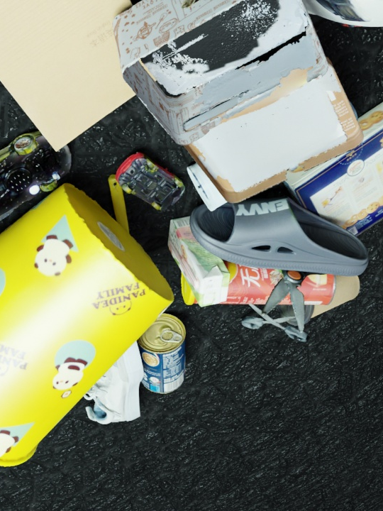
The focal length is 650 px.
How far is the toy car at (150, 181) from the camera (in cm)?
80.2
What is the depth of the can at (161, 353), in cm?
101.1
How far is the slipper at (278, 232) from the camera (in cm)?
87.0
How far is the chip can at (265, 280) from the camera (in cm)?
94.1
